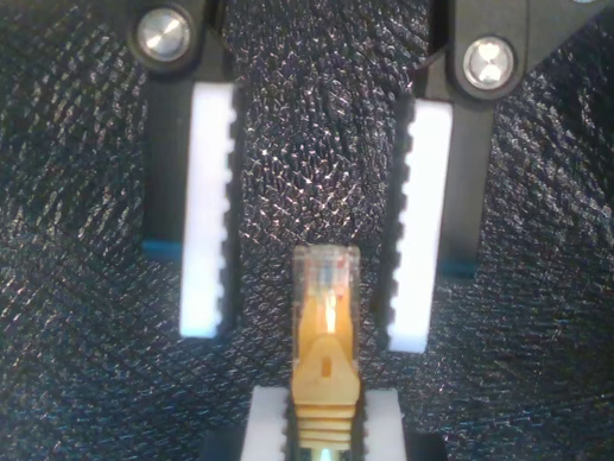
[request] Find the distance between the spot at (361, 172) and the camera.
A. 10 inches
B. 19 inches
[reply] B
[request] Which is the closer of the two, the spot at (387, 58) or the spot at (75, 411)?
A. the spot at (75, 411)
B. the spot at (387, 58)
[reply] A
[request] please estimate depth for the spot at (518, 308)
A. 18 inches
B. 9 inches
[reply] A
